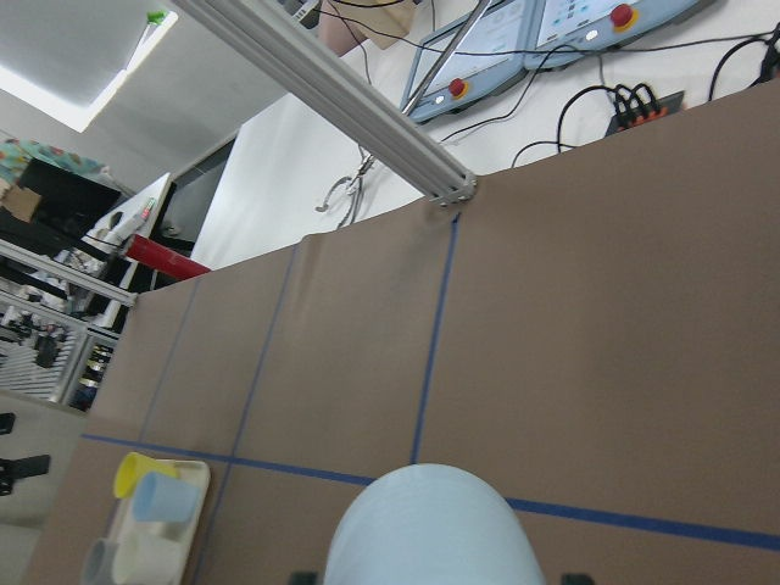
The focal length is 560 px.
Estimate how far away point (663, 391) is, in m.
0.47
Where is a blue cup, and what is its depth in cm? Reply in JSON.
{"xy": [163, 499], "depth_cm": 87.3}
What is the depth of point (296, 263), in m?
1.02
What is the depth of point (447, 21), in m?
1.19
